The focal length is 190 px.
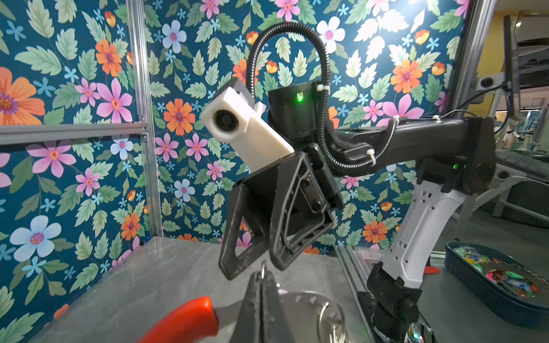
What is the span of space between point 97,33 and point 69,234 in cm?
50.5

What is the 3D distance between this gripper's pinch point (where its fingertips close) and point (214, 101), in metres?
0.123

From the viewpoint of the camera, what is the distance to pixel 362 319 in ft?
1.554

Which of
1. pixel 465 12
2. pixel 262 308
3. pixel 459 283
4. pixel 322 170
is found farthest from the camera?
pixel 459 283

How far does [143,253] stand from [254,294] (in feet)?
2.441

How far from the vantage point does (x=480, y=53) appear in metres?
0.532

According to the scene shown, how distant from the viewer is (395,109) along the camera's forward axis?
0.617 m

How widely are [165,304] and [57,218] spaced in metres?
0.324

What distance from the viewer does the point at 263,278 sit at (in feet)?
0.288

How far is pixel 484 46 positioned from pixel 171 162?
103.1 centimetres

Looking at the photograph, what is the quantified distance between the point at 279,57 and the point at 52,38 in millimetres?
557

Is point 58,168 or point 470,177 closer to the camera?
point 470,177

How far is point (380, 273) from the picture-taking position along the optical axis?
1.383ft

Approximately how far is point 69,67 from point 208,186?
48.2 centimetres

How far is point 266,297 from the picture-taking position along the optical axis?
75 mm

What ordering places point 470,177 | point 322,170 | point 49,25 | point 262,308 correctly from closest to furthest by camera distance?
1. point 262,308
2. point 322,170
3. point 470,177
4. point 49,25

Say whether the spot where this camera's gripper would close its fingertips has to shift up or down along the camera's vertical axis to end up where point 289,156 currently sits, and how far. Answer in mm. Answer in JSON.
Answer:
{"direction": "up", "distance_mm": 66}

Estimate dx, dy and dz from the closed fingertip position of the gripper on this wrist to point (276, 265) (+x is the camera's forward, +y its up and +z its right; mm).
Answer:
(31, -5, 10)

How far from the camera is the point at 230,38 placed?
62.3 centimetres

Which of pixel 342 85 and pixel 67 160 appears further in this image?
pixel 342 85

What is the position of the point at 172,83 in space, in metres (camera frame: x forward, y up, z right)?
(0.678, 0.297, -0.321)

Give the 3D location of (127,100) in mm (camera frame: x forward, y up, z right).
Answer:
(636, 227, -451)

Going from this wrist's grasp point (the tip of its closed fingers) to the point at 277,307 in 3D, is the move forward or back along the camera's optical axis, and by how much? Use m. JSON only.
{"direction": "back", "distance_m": 0.024}

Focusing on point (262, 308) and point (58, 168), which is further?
point (58, 168)

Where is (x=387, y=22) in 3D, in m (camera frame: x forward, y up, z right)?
(0.565, 0.419, 0.368)

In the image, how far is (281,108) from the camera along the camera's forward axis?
231 mm

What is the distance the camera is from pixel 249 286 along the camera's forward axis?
82 millimetres
